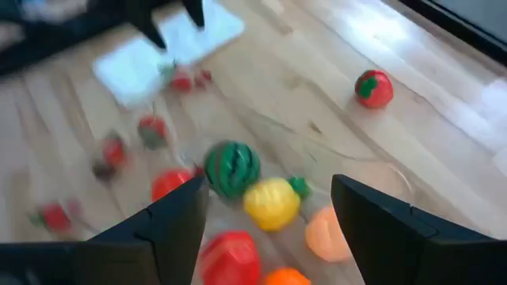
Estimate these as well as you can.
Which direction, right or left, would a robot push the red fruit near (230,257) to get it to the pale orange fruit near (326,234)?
right
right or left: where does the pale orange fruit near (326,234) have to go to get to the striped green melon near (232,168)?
left
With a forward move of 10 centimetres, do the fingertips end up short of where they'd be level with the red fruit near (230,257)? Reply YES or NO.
NO.
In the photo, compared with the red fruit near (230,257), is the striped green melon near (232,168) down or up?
up
